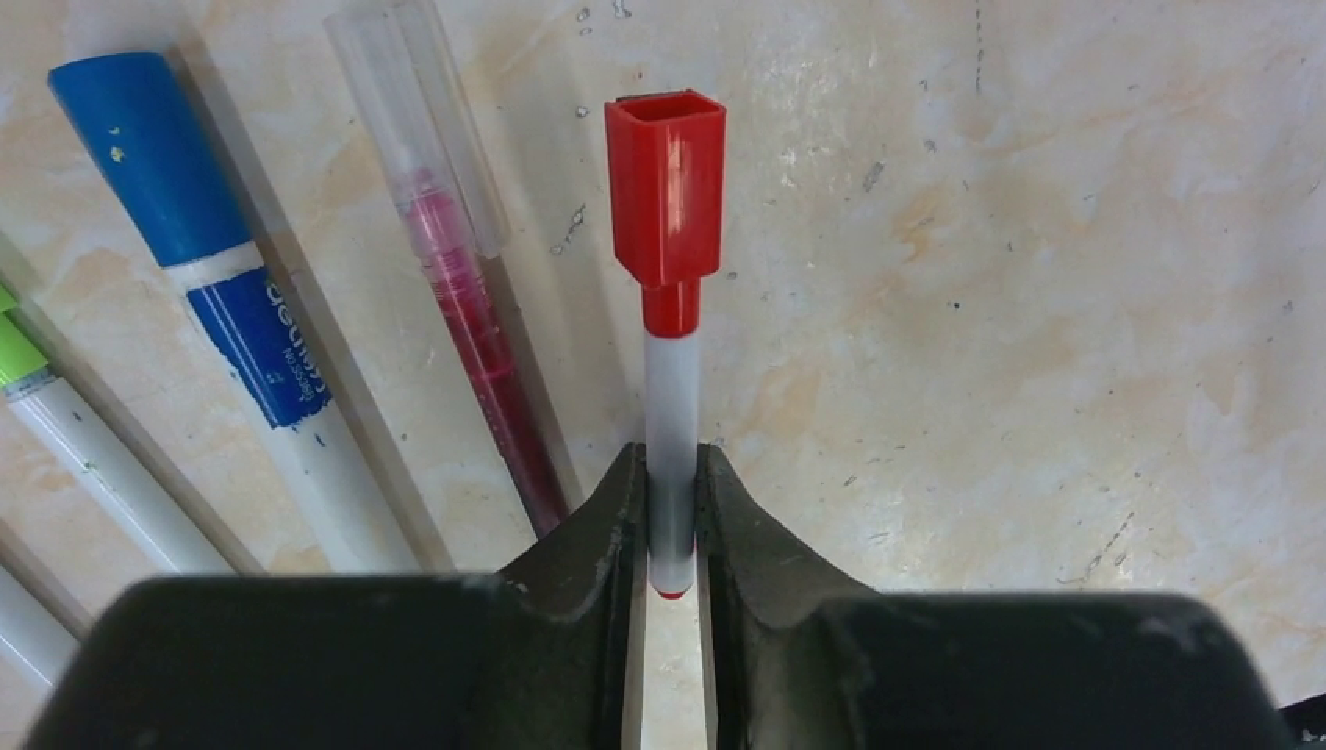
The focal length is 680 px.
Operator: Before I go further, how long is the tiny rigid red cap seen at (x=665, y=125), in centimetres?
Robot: Roughly 3.6 centimetres at its longest.
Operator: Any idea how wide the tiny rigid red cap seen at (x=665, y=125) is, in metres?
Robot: Around 0.015 metres across.
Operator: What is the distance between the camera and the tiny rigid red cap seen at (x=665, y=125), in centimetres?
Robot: Its depth is about 8.6 centimetres.
